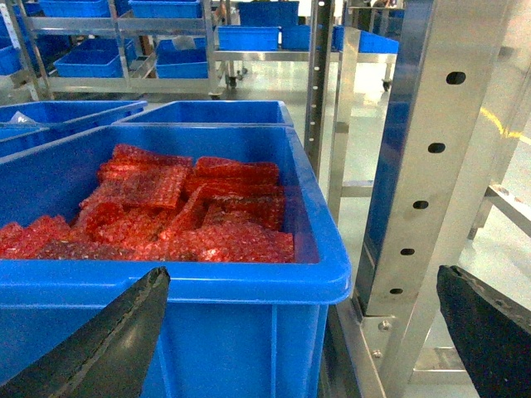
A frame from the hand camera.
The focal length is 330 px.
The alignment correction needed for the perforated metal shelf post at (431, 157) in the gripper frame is 10.9cm to the right and 2.3cm down.
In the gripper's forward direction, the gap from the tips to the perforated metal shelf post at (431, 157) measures 15.8cm.
